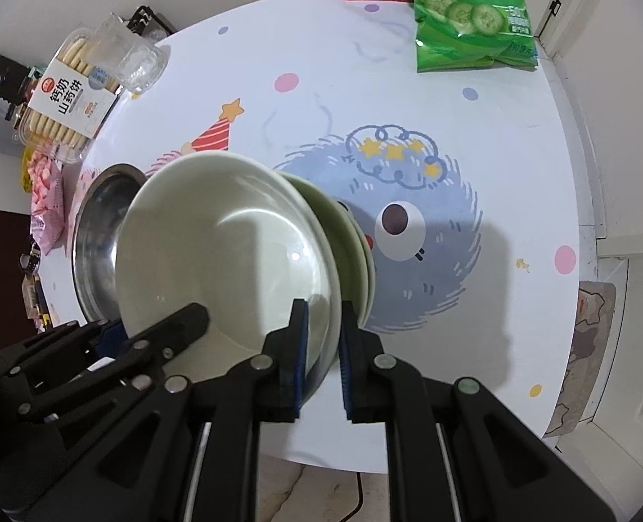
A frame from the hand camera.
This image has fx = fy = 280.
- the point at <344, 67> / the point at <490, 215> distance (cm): 18.2
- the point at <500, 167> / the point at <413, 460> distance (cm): 21.5
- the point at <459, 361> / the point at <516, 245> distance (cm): 10.0
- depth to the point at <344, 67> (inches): 8.2
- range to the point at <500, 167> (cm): 17.7
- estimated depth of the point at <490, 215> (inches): 7.1
